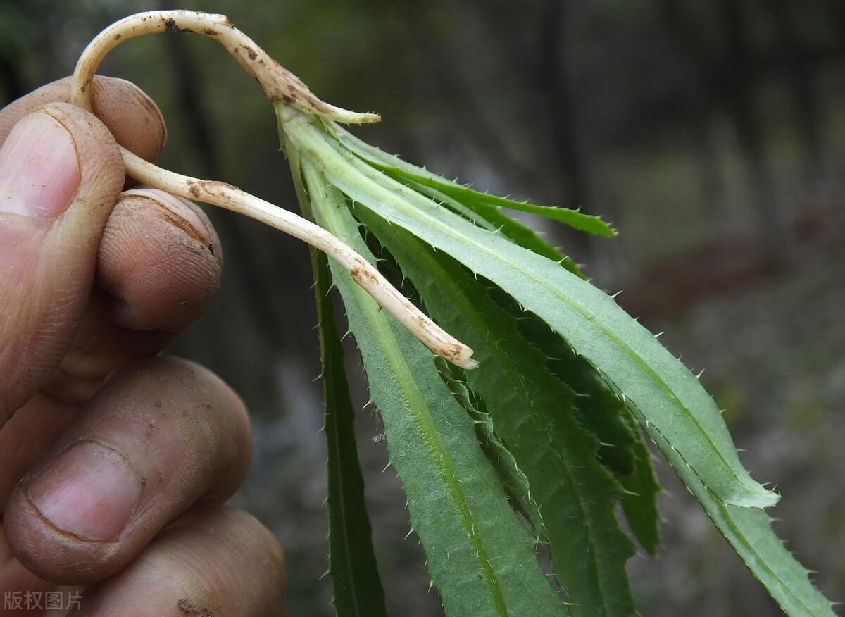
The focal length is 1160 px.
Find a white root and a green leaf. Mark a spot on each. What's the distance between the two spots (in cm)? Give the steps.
White root: at (243, 199), depth ≈ 12.5 cm
Green leaf: at (569, 316), depth ≈ 12.0 cm
Offset in the image plane ≈ 3.7 cm
Depth offset = 12.5 − 12.0 = 0.5 cm
Total distance = √(offset in the image plane² + depth offset²) = √(3.7² + 0.5²) = 3.7 cm
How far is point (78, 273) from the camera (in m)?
0.124
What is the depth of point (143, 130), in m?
0.136
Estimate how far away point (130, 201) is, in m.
0.126
